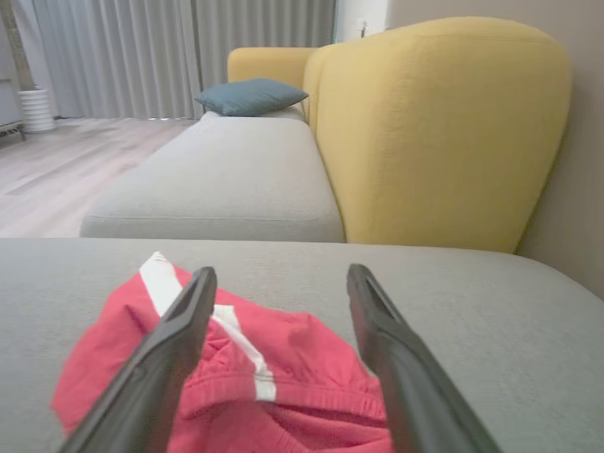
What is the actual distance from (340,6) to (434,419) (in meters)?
3.637

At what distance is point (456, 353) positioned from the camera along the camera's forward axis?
0.999ft

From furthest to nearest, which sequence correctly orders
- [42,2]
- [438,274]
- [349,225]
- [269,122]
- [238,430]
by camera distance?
1. [42,2]
2. [269,122]
3. [349,225]
4. [438,274]
5. [238,430]

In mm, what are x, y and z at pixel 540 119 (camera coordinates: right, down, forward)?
(362, -162, 524)

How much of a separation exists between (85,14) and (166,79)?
3.171 feet

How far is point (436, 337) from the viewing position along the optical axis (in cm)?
32.1

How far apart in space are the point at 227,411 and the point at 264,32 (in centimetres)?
381.8

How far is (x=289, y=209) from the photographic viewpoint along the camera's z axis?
2.226 ft

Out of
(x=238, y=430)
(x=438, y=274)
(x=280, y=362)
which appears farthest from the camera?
(x=438, y=274)

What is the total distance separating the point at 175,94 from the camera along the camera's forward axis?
11.653ft

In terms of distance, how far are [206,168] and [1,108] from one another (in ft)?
8.873

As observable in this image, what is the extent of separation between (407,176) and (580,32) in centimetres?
34.7

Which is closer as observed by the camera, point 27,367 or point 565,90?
point 27,367

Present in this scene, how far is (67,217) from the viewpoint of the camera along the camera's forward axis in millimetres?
1355

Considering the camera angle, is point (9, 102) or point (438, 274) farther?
point (9, 102)

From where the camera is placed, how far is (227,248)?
46.2cm

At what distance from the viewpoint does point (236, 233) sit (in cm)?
64.5

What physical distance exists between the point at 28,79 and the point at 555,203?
3.874m

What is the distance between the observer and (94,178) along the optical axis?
1809mm

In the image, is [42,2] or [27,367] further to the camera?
[42,2]

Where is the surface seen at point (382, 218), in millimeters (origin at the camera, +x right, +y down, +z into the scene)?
(144, -14, 605)

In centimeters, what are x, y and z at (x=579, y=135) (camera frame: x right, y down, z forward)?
(43.4, -14.2, 53.7)

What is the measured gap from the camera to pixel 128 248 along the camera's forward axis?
1.487 feet
